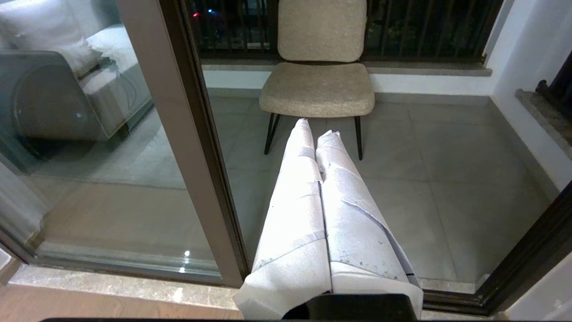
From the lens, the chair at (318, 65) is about 73 inches away.
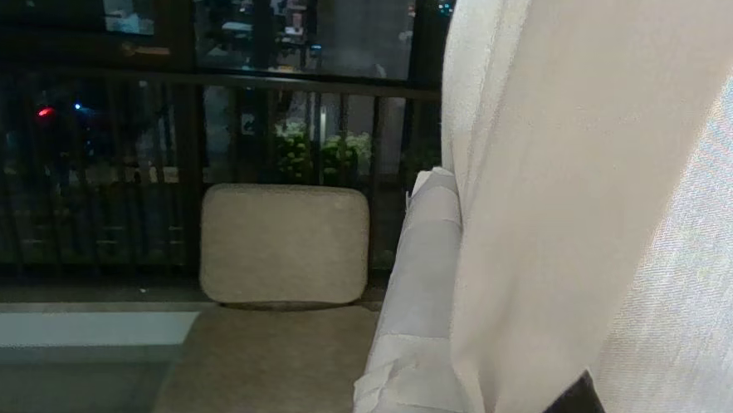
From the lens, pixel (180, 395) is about 54 inches away.
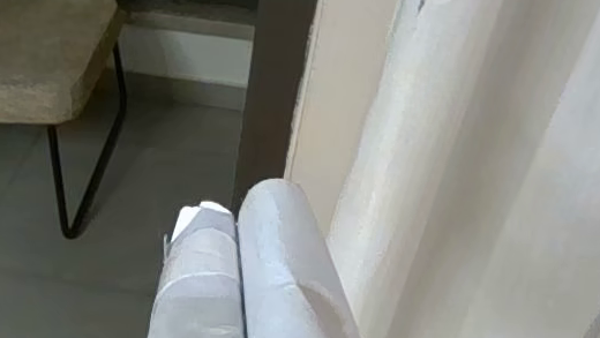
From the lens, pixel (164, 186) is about 73 inches away.
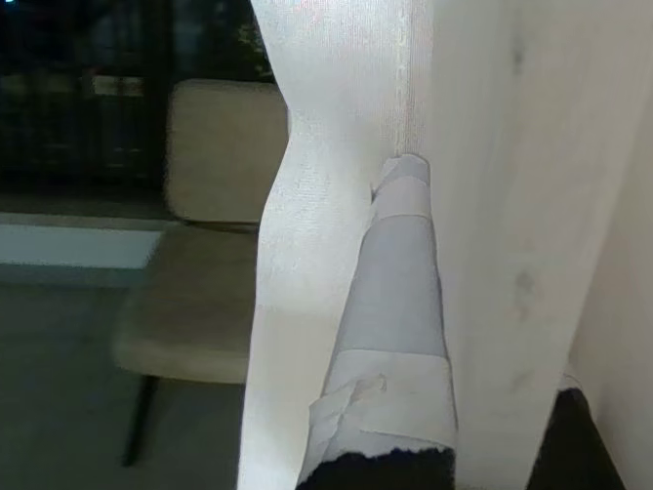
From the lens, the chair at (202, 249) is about 66 inches away.
